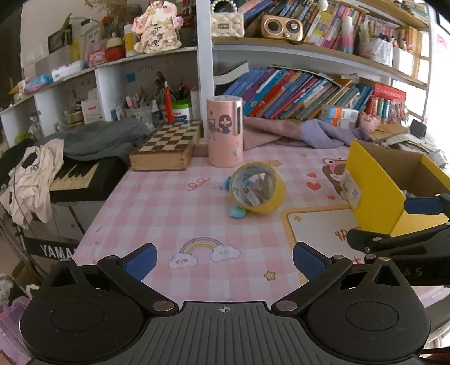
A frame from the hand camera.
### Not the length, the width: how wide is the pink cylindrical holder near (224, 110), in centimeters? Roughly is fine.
8 cm

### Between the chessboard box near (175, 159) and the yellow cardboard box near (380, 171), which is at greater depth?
The chessboard box

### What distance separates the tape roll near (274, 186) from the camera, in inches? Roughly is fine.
13 in

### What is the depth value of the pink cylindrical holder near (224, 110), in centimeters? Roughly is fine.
43 cm

